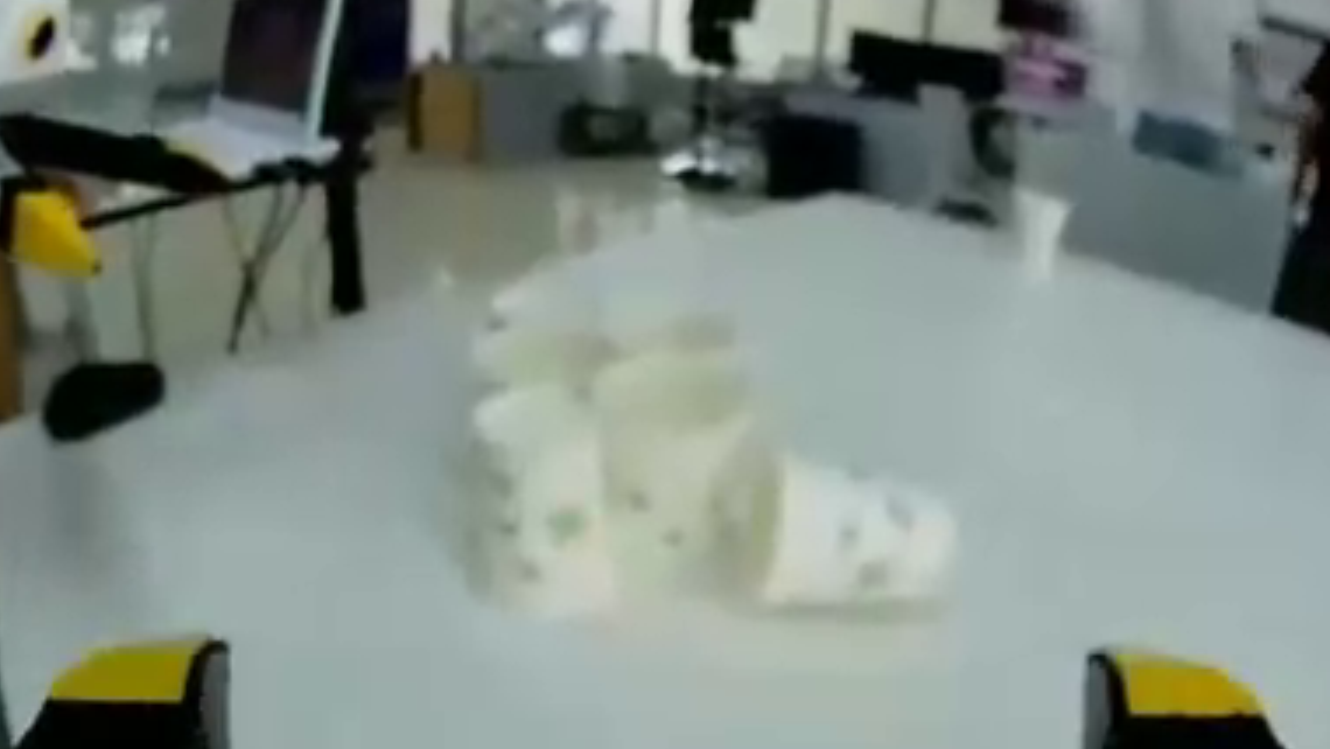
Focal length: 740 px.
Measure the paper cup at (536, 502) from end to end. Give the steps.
Real size: about 10.2 cm
Opposite edges: (524, 389), (549, 615)
Size in pixels = sqrt((549 - 524)^2 + (615 - 389)^2) = 227 px
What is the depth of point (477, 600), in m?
0.315
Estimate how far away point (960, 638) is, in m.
0.297
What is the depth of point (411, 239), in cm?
366.7
